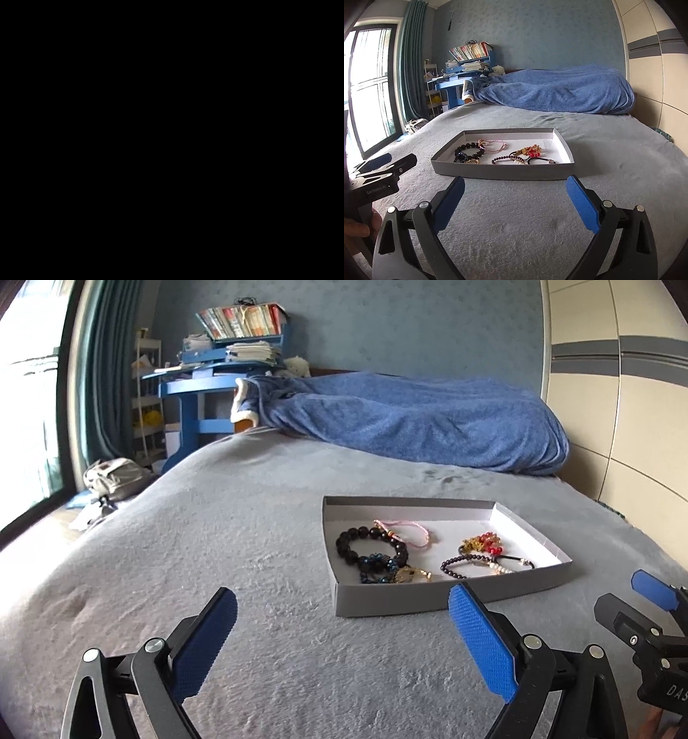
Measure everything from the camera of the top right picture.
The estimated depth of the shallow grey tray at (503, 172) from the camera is 0.229 metres.
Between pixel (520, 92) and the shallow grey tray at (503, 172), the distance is 0.841 metres.
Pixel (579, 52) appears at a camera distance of 1.268 metres.
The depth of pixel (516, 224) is 0.153 metres.
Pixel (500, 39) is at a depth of 1.422 metres.
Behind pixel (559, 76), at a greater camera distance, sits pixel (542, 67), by 0.520 metres.
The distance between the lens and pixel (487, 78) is 1.212 metres.
